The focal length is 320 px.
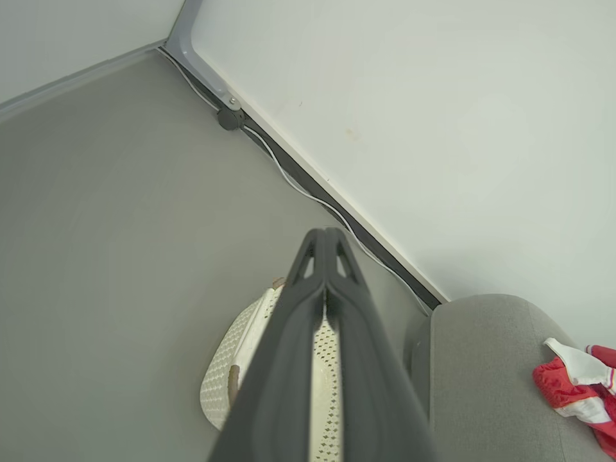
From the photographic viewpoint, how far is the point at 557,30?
43.2 centimetres

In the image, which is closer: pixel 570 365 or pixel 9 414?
pixel 9 414

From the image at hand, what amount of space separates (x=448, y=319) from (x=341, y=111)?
495 millimetres

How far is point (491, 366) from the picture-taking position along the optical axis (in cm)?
53.7

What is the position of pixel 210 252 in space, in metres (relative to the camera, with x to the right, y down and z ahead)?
(-0.165, 0.036, 0.529)

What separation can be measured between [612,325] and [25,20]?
1.260 meters

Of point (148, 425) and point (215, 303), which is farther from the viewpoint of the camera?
point (215, 303)

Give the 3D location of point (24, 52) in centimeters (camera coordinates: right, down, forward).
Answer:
(-31.4, -19.8, 32.5)

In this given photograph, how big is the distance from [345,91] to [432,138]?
19.2cm

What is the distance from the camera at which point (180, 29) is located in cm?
55.3

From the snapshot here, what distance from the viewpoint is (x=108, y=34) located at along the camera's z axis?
42.3 cm

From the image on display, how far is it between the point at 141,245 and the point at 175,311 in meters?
0.110

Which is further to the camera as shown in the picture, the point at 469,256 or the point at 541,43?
the point at 469,256

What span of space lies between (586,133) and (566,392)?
42.5cm

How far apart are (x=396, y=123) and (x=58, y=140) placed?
0.564 metres

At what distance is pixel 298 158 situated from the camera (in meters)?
0.704

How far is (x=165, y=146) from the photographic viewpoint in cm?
55.4

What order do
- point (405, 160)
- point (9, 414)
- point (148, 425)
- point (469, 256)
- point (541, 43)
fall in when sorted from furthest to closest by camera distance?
point (469, 256)
point (405, 160)
point (541, 43)
point (148, 425)
point (9, 414)

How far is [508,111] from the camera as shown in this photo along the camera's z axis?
526 millimetres

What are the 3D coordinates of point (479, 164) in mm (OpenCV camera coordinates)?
(340, -132, 606)

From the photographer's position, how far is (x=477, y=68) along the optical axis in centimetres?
49.9

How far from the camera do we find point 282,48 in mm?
565

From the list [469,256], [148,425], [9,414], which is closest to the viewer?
[9,414]
